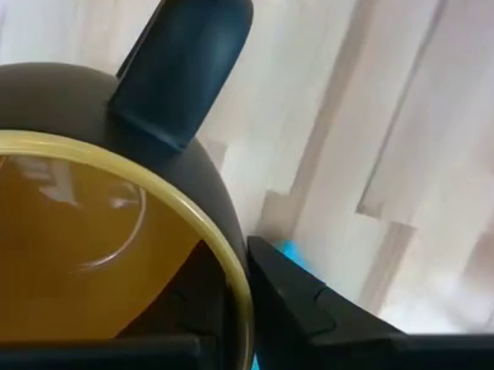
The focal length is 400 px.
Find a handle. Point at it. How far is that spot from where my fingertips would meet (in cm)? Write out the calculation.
Where the fingertips would meet: at (243, 255), depth ≈ 10.9 cm
Handle: at (182, 52), depth ≈ 8.7 cm
Ahead = object depth − fingertip depth = 8.7 − 10.9 = -2.2 cm
Right of the fingertips ≈ -1.6 cm
Down from the fingertips ≈ -4.8 cm
Straight-line distance = √(ahead² + right² + down²) = √((-2.2)² + (-1.6)² + (-4.8)²) = 5.5 cm
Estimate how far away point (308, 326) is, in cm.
6.3
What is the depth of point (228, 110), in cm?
22.6
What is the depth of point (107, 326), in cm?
14.1
